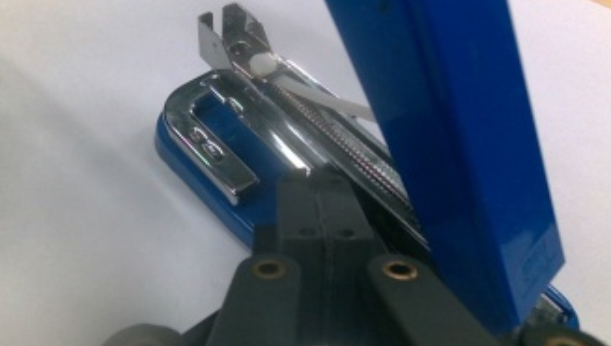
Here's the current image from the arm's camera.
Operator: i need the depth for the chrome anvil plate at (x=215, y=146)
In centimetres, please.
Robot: 12
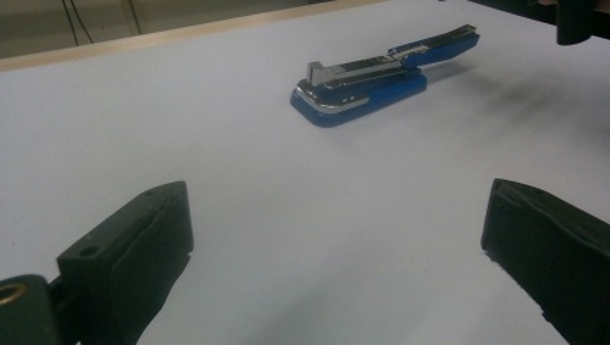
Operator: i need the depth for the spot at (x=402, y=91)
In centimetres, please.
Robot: 29
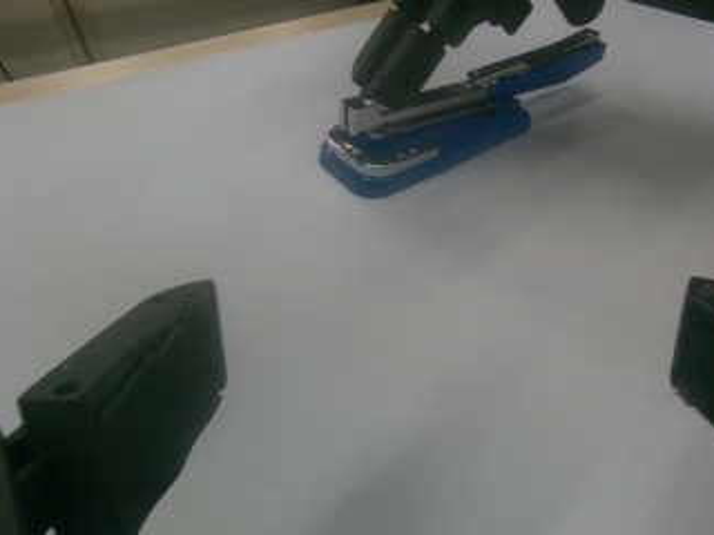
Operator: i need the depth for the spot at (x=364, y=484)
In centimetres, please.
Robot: 15
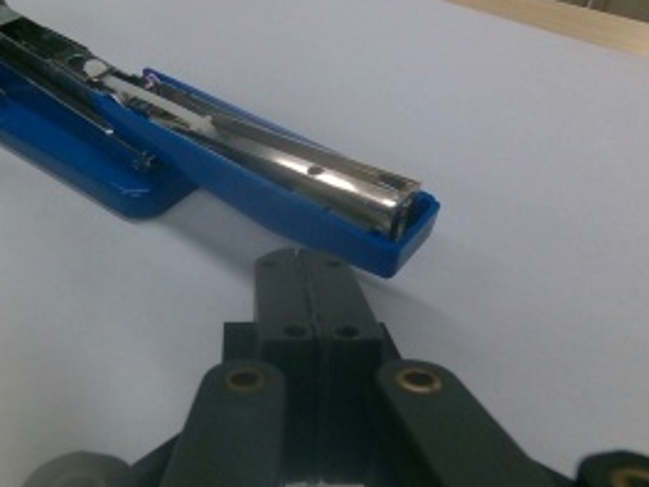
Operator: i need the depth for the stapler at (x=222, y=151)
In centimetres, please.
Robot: 15
